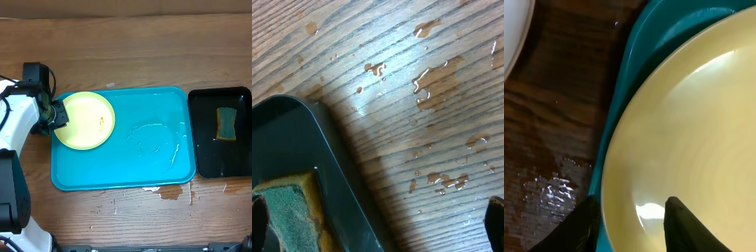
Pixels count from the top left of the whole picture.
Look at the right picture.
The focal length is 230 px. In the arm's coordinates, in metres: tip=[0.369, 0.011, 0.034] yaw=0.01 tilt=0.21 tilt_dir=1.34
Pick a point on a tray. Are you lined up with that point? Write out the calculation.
Tray: pixel (642, 57)
Where the gripper would land: (628, 171)
Error right in the picture ≈ 0.007 m
Error up in the picture ≈ 0.062 m
Picture right, in the arm's axes = (cos(yaw), sin(yaw)) = (cos(0.01), sin(0.01)) = (1.000, 0.010)
Picture up, in the arm's axes = (-sin(yaw), cos(yaw)) = (-0.010, 1.000)
Move = error right × picture right + error up × picture up = 0.007 × (1.000, 0.010) + 0.062 × (-0.010, 1.000) = (0.006, 0.062) m
Goal = tip + move = (0.369, 0.011) + (0.006, 0.062) = (0.375, 0.073) m
Distance to move = √(0.006² + 0.062²) = 0.062 m
Lined up (within 0.02 m)? 0.062 ≥ 0.02, so no
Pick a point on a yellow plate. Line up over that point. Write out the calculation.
Yellow plate: pixel (736, 120)
Where the gripper would land: (628, 171)
Error right in the picture ≈ 0.060 m
Error up in the picture ≈ 0.028 m
Picture right, in the arm's axes = (cos(yaw), sin(yaw)) = (cos(0.01), sin(0.01)) = (1.000, 0.010)
Picture up, in the arm's axes = (-sin(yaw), cos(yaw)) = (-0.010, 1.000)
Move = error right × picture right + error up × picture up = 0.060 × (1.000, 0.010) + 0.028 × (-0.010, 1.000) = (0.060, 0.029) m
Goal = tip + move = (0.369, 0.011) + (0.060, 0.029) = (0.429, 0.040) m
Distance to move = √(0.060² + 0.029²) = 0.067 m
Lined up already (within 0.02 m)? 0.067 ≥ 0.02, so no
